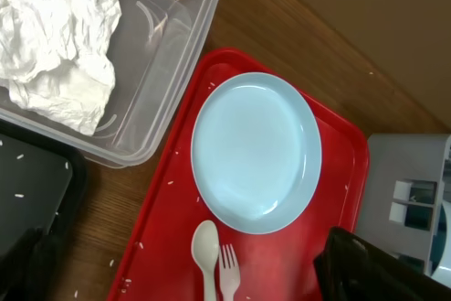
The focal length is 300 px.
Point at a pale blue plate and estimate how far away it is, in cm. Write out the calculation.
Location: (256, 136)
Edges: (256, 73), (256, 233)
Apparent span = 233 − 73 = 160 px
True span ≈ 18.6 cm
Depth = focal length × true span ÷ apparent span = 300 × 18.6 ÷ 160 = 34.9 cm
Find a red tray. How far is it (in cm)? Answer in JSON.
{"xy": [158, 274], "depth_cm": 30.1}
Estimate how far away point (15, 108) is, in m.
0.251
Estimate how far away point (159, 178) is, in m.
0.307
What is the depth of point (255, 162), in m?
0.357
